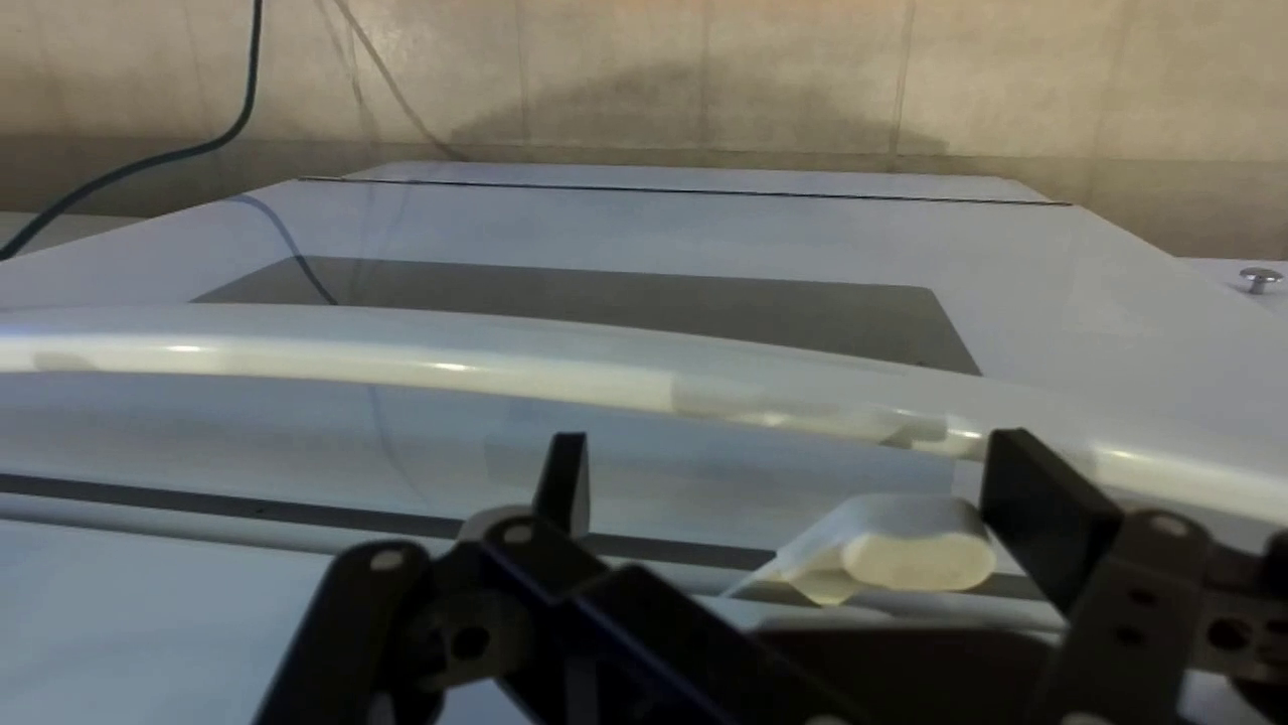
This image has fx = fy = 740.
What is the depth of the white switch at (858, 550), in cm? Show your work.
True span ≈ 2.1 cm
Endpoints: (852, 497), (863, 592)
Span in pixels = √((863 − 852)² + (592 − 497)²) = 96 px
Distance from the camera = focal length × true span / span in pixels = 740 × 2.1 / 96 = 16.2 cm
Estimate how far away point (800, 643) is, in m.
0.093
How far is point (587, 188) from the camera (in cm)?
72.3
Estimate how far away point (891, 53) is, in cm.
88.2
